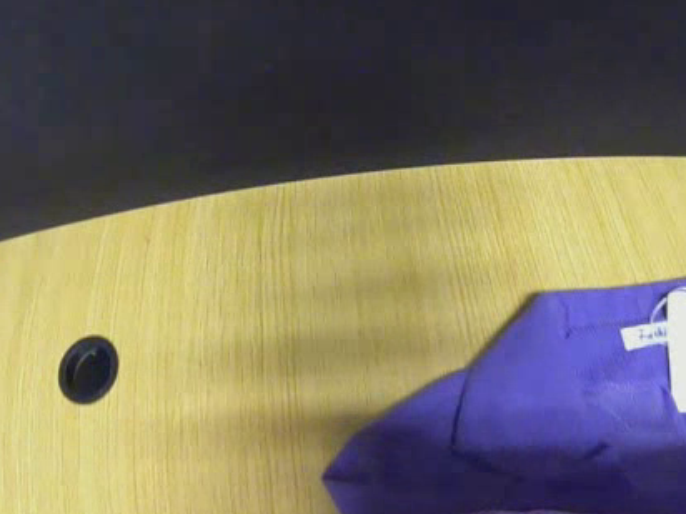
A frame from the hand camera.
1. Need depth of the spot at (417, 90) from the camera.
That's 12.1 in.
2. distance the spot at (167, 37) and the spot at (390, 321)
Close to 9.7 in.
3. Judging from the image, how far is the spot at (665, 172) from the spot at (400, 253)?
9.5 in
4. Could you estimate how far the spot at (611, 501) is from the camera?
I'd say 10.3 in.
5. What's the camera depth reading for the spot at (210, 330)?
Maybe 15.0 in.
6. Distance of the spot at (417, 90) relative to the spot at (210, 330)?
Around 9.2 in.
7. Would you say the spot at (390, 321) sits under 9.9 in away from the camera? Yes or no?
No.
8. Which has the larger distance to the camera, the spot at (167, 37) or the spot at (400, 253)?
the spot at (400, 253)
